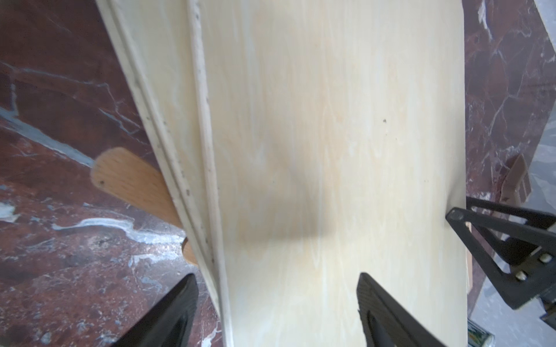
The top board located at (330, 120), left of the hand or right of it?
Right, as far as I can tell.
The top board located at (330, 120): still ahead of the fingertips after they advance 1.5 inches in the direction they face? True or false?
true
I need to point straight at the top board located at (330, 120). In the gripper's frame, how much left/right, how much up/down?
Shift 1.3 inches to the right and 2.4 inches up.
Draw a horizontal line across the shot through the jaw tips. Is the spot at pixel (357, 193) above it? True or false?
True.
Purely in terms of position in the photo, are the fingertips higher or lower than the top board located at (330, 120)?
The fingertips are lower in the photo.
